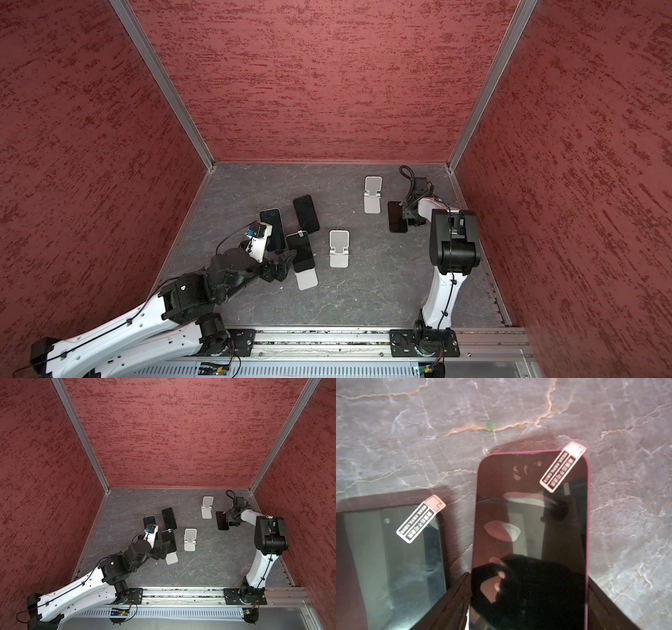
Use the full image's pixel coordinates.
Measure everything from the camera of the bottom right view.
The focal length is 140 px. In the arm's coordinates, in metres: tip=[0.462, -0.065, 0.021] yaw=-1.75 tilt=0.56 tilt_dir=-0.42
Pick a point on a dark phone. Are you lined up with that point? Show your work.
Dark phone: pixel (388, 564)
Where the gripper would land: (520, 581)
Error right in the image ≈ -0.080 m
Error up in the image ≈ 0.015 m
Image right, in the arm's axes = (cos(yaw), sin(yaw)) = (cos(-1.75), sin(-1.75)) = (-0.178, -0.984)
Image up, in the arm's axes = (-sin(yaw), cos(yaw)) = (0.984, -0.178)
Move = error right * image right + error up * image up = -0.080 * (-0.178, -0.984) + 0.015 * (0.984, -0.178) = (0.029, 0.076) m
Goal = tip + move = (0.462, -0.065) + (0.029, 0.076) = (0.491, 0.011) m
Length of the move = sqrt(0.029^2 + 0.076^2) = 0.081 m
Lined up (within 0.02 m)? 0.081 >= 0.02, so no
